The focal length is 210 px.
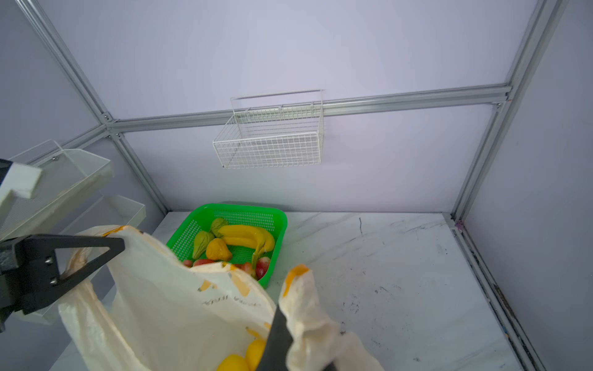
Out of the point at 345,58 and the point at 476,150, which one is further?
the point at 476,150

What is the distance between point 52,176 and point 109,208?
173mm

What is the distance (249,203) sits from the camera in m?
0.867

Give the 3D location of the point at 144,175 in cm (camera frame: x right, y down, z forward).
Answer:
(-60.6, -1.5, 85.1)

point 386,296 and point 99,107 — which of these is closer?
point 386,296

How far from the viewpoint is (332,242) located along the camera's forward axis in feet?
2.289

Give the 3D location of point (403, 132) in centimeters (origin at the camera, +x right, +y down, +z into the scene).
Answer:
(31.9, -12.6, 59.7)

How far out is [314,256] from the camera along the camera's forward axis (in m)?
0.671

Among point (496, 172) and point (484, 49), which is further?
point (496, 172)

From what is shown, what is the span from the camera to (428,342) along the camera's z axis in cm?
47.0

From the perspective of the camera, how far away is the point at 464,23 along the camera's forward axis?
1.427 feet

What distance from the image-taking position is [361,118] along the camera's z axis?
59.2 cm

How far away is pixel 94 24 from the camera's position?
54.8 cm

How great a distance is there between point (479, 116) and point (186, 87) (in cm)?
81.0

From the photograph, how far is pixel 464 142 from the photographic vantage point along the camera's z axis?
58.9cm

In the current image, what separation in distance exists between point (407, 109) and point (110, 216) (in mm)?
980

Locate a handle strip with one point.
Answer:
(301,299)

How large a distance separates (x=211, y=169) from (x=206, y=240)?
0.809ft
